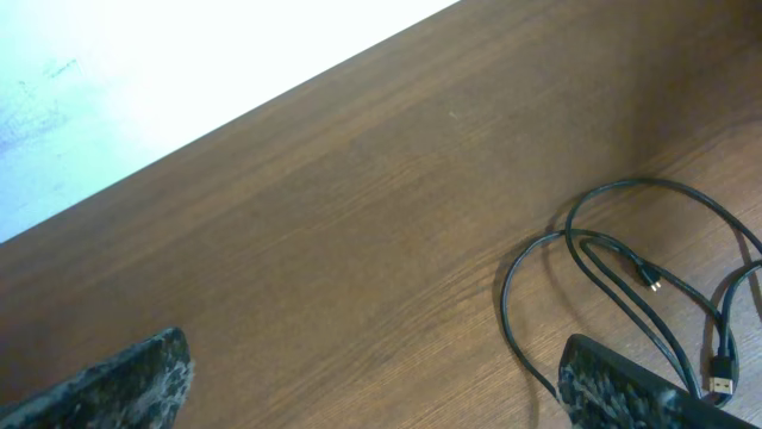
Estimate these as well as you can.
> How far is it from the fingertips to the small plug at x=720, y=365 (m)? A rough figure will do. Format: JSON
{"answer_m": 0.41}
